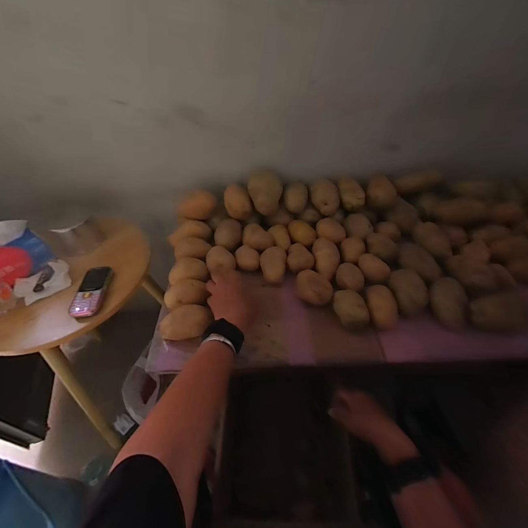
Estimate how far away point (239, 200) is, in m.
0.678
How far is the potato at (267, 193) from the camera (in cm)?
67.1
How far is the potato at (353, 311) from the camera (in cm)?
51.7
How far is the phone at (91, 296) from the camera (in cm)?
57.8
